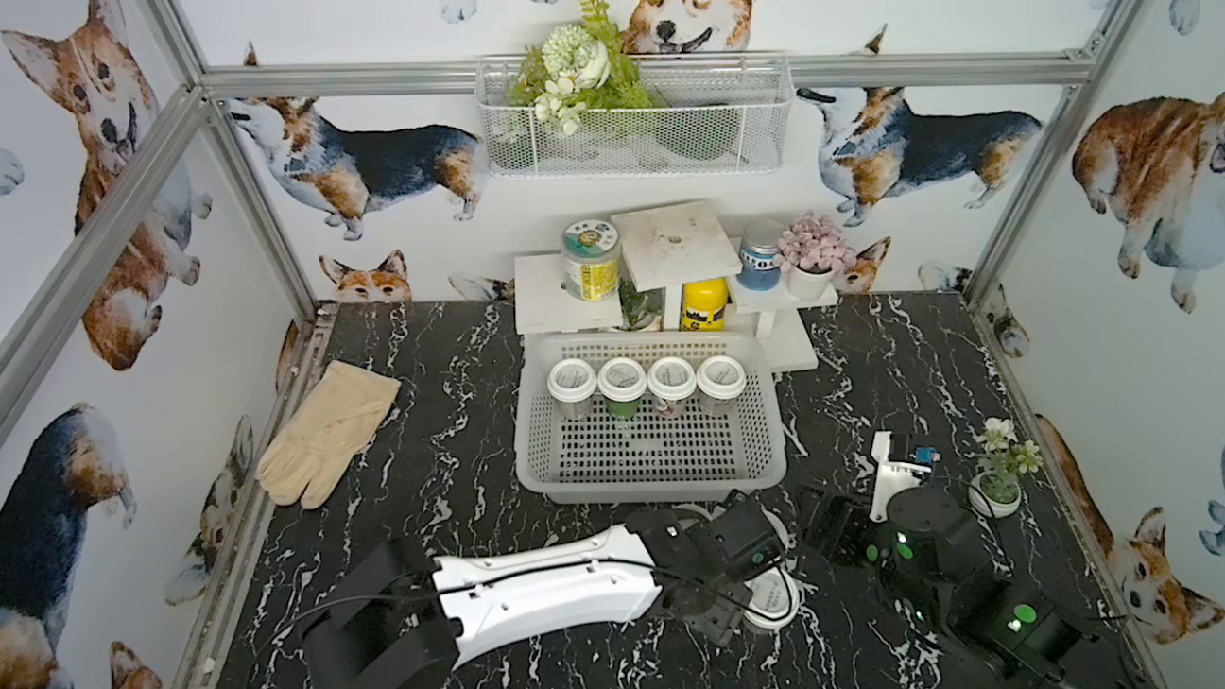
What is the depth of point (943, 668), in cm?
84.2
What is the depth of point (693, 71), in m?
0.924
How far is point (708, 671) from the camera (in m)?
0.844
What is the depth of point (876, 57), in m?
0.952
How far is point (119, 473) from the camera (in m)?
0.785
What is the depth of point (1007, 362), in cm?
120.8
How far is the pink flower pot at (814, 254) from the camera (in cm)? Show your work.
Edges: (788, 280), (840, 228)
Actual span ≈ 9.6 cm
Span in pixels = √((840 - 788)² + (280 - 228)²) = 74 px
Focal length ≈ 710 px
Depth = focal length · actual span / span in pixels = 710 · 9.6 / 74 = 92.1 cm
